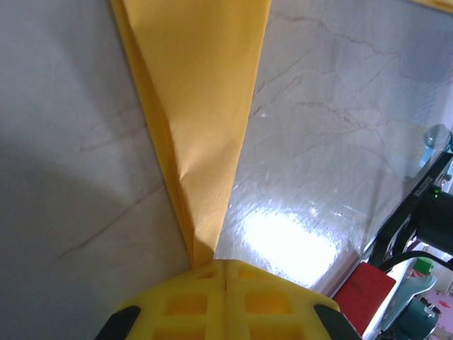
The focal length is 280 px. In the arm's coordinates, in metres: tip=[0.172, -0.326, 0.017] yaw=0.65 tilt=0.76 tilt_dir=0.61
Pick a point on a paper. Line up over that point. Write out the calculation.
Paper: at (202, 106)
Spot straight below the gripper: (217, 270)
Gap right in the image ≈ -0.007 m
Gap up in the image ≈ 0.058 m
Image right, in the arm's axes = (cos(yaw), sin(yaw)) = (cos(0.65), sin(0.65)) = (0.796, 0.605)
Image up, in the arm's axes = (-sin(yaw), cos(yaw)) = (-0.605, 0.796)
Move = gap right × image right + gap up × image up = -0.007 × (0.796, 0.605) + 0.058 × (-0.605, 0.796) = (-0.041, 0.042) m
Goal = tip + move = (0.172, -0.326) + (-0.041, 0.042) = (0.131, -0.284) m
Distance to move = √((-0.041)² + 0.042²) = 0.059 m
Lined up already (within 0.02 m)? 0.059 ≥ 0.02, so no
